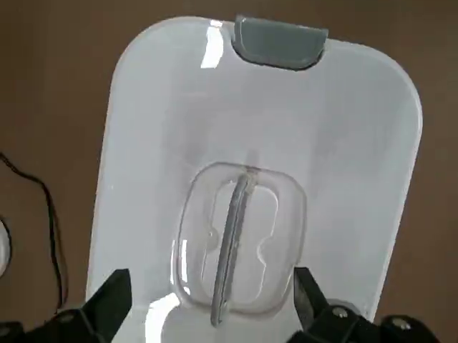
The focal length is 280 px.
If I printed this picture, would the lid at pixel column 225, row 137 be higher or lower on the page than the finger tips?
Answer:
higher
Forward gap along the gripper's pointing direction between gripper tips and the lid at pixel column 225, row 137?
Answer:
0.062 meters
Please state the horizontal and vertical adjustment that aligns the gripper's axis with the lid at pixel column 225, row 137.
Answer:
right 0.005 meters / up 0.074 meters
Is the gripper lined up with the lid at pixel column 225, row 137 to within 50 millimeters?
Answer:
no
